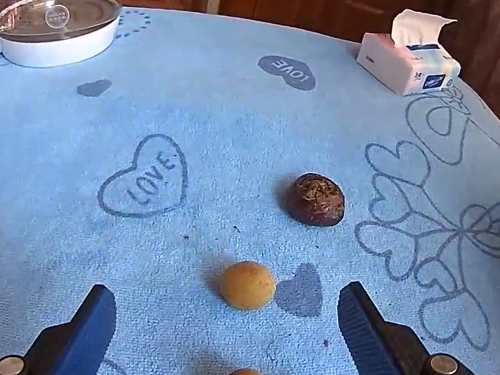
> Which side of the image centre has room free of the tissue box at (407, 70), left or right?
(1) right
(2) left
2
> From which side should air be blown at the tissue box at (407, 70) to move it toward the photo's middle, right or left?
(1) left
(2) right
2
